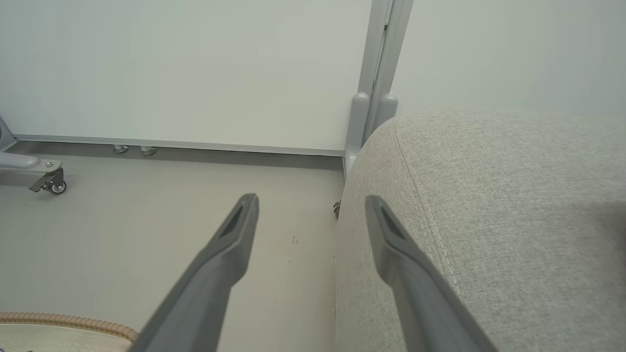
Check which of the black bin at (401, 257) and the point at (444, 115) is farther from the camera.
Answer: I can't answer that: there isn't a black bin in the photo.
Locate the seat and estimate the distance from the camera (inches).
Answer: (499, 246), 6 inches
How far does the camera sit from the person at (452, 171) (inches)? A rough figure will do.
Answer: I don't see any person in this image.
How far from the camera would you say the floor at (116, 230) is (inches)? A rough figure will do.
Answer: ~22 inches
